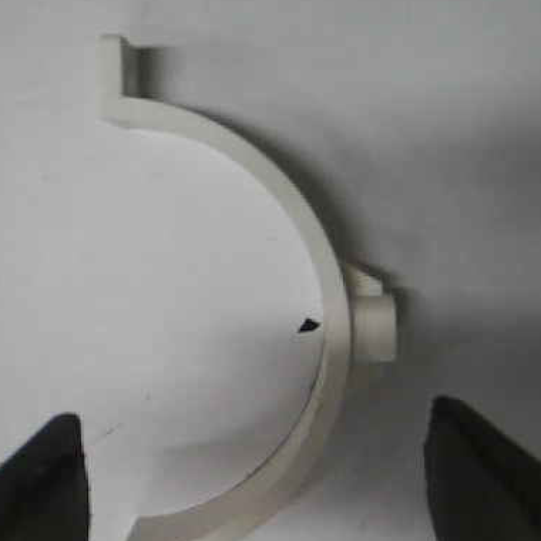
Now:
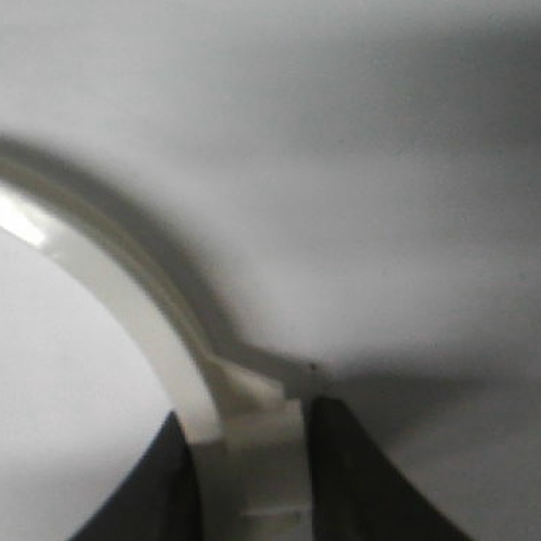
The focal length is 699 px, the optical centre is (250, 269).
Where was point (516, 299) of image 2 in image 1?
[499, 232]
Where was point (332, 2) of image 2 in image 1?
[383, 46]
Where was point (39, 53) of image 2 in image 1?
[201, 75]
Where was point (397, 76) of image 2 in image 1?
[423, 91]
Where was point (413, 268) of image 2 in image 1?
[433, 211]
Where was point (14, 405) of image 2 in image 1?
[173, 300]
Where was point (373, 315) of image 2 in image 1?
[408, 242]
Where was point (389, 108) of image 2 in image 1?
[418, 111]
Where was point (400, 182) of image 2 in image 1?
[425, 157]
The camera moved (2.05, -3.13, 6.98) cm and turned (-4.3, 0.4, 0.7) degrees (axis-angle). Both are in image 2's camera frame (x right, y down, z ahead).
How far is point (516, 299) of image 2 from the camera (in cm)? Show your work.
In image 1: (499, 232)
Lens distortion: small
Without the rotation = (499, 232) rotated by (4.3, -0.4, -0.7) degrees = (494, 176)
Shift in y = 176 − 299 = -123 px
Pixels from centre = 176 − 269 = -93 px
Depth = (focal length × move down − pixels from centre × move ahead) / shift = (699 × (-3.13) − (-93) × 6.98) / (-123) = (-2187.87 − (-649.14)) / (-123) = -1538.73 / (-123) = 12.5 cm
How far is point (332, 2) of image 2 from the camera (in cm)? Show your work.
In image 1: (383, 46)
Lens distortion: small
Without the rotation = (383, 46) rotated by (4.3, -0.4, -0.7) degrees = (378, -15)
Shift in x = 378 − 332 = 46 px
Pixels from centre = 378 − 250 = 128 px
Depth = (focal length × move right − pixels from centre × move ahead) / shift = (699 × 2.05 − 128 × 6.98) / 46 = (1432.95 − 893.44) / 46 = 539.51 / 46 = 11.7 cm
